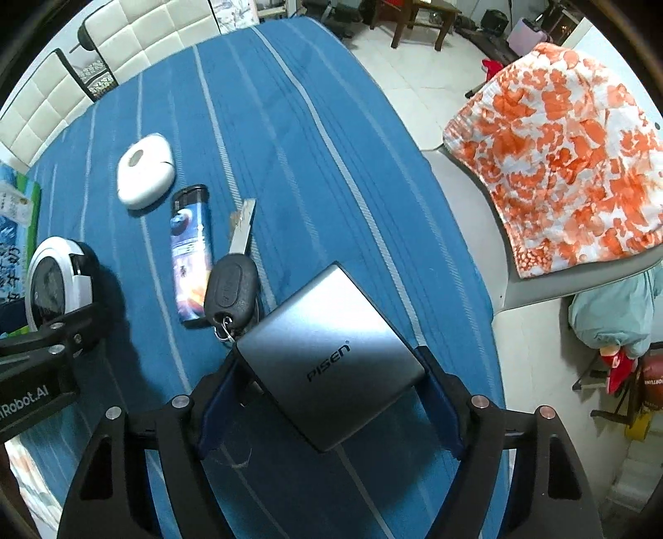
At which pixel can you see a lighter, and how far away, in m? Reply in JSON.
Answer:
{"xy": [189, 253], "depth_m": 0.133}

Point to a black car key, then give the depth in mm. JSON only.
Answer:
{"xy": [230, 290], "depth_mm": 121}

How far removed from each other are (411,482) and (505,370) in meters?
1.04

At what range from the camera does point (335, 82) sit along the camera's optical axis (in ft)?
0.53

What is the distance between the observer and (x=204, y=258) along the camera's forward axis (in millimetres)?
133

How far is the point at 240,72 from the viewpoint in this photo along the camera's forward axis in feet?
0.53

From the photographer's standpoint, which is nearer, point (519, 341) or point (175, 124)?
point (175, 124)

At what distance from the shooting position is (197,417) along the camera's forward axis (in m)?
0.07

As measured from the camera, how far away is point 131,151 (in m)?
0.13

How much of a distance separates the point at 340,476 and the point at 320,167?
0.20 m

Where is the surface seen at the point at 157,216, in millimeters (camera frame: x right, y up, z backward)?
(-119, 45, -144)

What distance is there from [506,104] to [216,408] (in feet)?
1.82

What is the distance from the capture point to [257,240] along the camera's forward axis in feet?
0.47

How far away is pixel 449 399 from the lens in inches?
2.93

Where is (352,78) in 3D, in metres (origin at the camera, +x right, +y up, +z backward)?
(0.020, 0.168, -0.162)

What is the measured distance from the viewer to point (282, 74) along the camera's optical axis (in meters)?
0.16

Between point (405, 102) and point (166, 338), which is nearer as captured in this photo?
point (166, 338)

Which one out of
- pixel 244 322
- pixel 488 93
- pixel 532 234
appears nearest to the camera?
pixel 244 322

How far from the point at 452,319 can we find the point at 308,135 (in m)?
0.15

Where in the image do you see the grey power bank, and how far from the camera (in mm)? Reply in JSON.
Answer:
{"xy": [327, 356], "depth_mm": 91}

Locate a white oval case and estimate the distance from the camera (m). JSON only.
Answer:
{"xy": [145, 172], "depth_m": 0.128}
